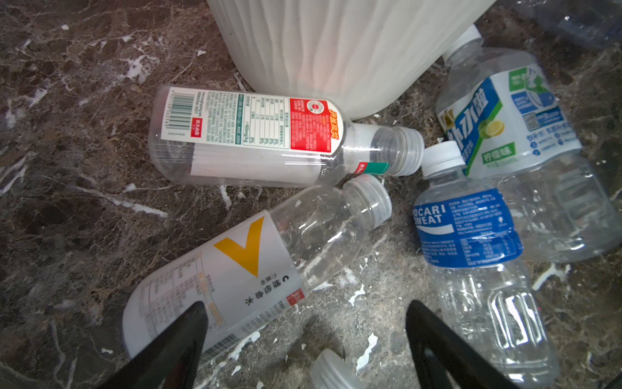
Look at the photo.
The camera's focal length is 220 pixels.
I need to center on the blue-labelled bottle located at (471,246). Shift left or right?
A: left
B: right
B

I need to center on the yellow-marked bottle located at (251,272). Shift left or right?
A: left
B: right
A

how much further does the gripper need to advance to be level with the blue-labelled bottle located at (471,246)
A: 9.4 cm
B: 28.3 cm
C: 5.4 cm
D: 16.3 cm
C

